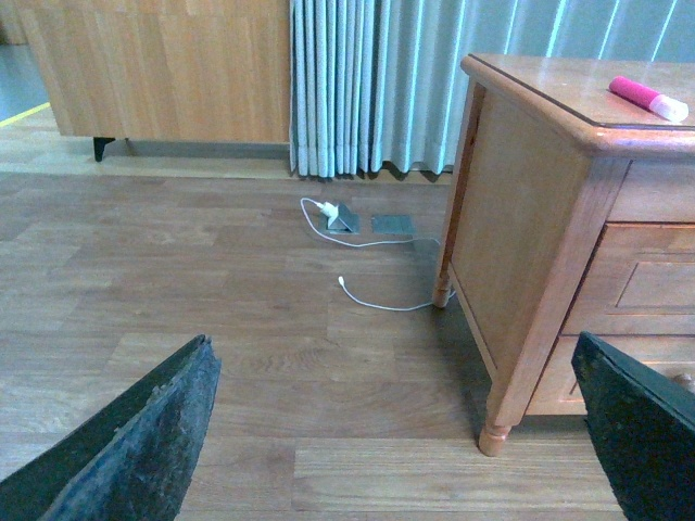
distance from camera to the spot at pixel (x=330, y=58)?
Depth: 1.336 meters.
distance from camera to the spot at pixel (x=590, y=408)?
Depth: 0.093 meters.
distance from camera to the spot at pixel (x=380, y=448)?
Depth: 0.685 meters.
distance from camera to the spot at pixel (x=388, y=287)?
Depth: 1.050 meters.
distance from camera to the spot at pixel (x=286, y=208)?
Depth: 1.373 meters.
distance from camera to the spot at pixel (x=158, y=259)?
Depth: 1.103 meters.
